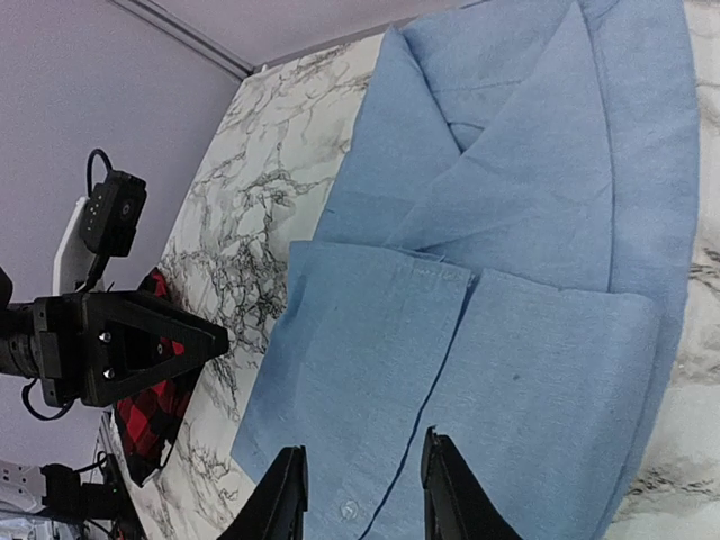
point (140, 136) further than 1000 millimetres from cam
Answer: no
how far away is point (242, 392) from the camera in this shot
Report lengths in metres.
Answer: Estimated at 0.335 metres.
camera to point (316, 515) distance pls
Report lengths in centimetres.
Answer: I'd estimate 22.6 centimetres.
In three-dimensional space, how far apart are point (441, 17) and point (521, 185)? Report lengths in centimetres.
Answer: Just about 19.1 centimetres.
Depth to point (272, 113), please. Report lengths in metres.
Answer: It's roughly 0.482 metres from the lens.
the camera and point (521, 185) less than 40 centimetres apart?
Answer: yes
